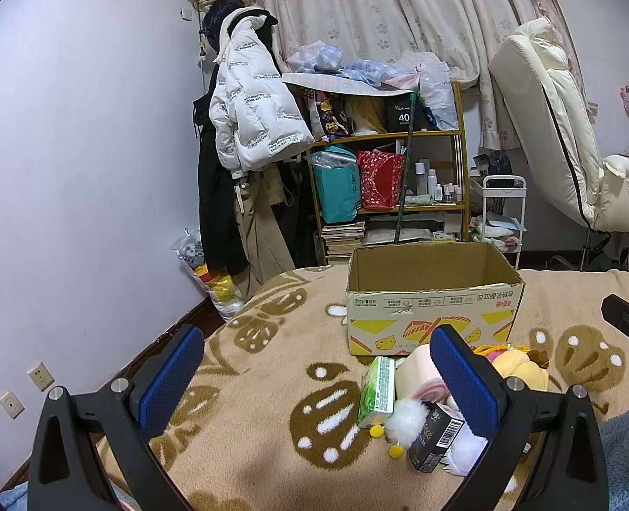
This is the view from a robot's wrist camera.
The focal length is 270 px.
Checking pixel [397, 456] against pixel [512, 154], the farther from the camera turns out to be pixel [512, 154].
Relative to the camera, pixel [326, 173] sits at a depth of 1070 millimeters.
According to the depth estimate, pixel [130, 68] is 772 millimeters from the camera.
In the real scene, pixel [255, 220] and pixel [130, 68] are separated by 985 millimeters, point to point.
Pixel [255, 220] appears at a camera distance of 1179 millimeters.
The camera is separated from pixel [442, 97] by 881 millimeters.
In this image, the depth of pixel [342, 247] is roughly 1236 millimeters.
